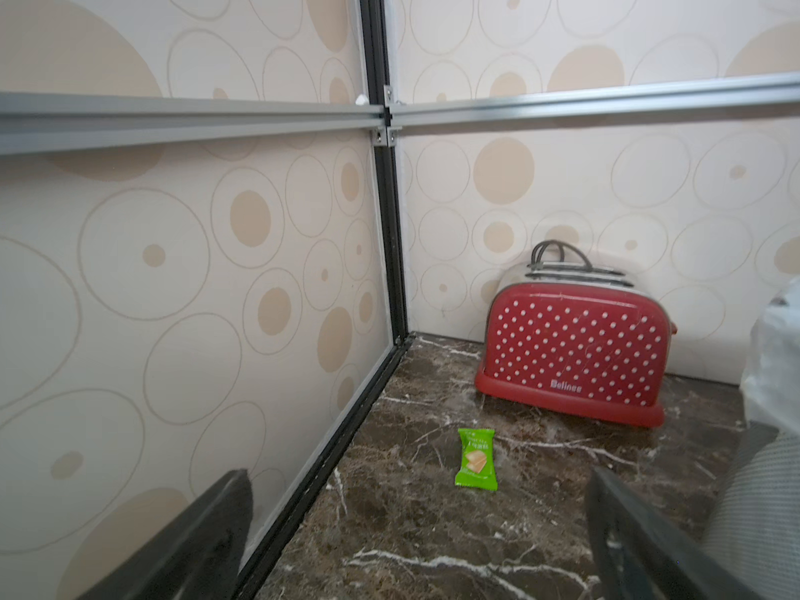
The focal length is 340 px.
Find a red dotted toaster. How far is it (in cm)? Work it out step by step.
Location: (577, 332)
Edge pixels: (567, 412), (596, 267)
Apparent size = √((596 − 567)² + (412 − 267)²) = 148 px
Real size ≈ 22.0 cm
Distance from the camera = focal length × real size ÷ apparent size = 340 × 22.0 ÷ 148 = 50.5 cm
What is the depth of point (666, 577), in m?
0.062
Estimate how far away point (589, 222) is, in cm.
58.3
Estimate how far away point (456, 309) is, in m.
0.745
